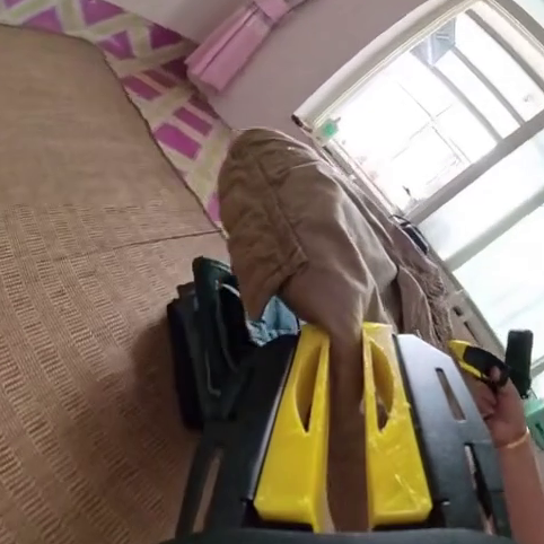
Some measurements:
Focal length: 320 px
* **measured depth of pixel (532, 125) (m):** 1.123
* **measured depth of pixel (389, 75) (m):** 1.462
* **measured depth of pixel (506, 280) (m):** 1.328
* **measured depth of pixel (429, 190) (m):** 1.463
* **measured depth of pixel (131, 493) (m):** 0.388
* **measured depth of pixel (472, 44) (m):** 1.230
